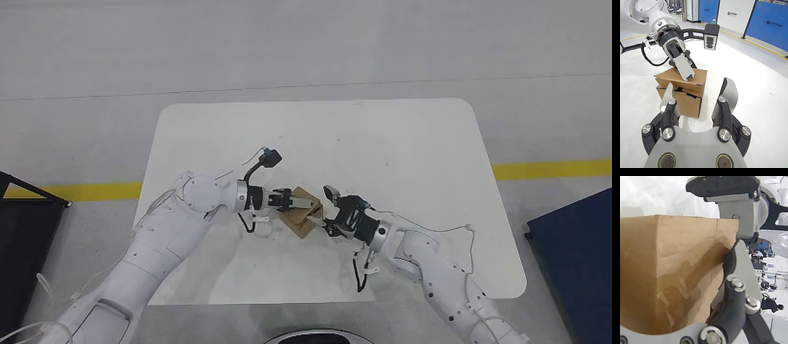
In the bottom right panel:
<question>So how far away from us is the carton at <652, 271> in this picture?
(A) 2.9cm
(B) 13.8cm
(C) 8.2cm
(D) 4.9cm</question>
<answer>C</answer>
<question>distance camera the point at <732, 265>
(A) 11.4cm
(B) 5.3cm</question>
<answer>A</answer>
<question>what depth is the point at <680, 295> at
(A) 5.2cm
(B) 10.3cm
(C) 2.7cm</question>
<answer>B</answer>
<question>Along the viewing direction, how far away is the point at <732, 235>?
(A) 4.4cm
(B) 14.8cm
(C) 2.4cm
(D) 8.1cm</question>
<answer>B</answer>
<question>Distance of the point at <641, 328> from camera < 4cm?
(A) No
(B) Yes</question>
<answer>A</answer>
<question>Can you tell how far the point at <660, 220> is from the camera?
(A) 13.1cm
(B) 7.7cm</question>
<answer>B</answer>
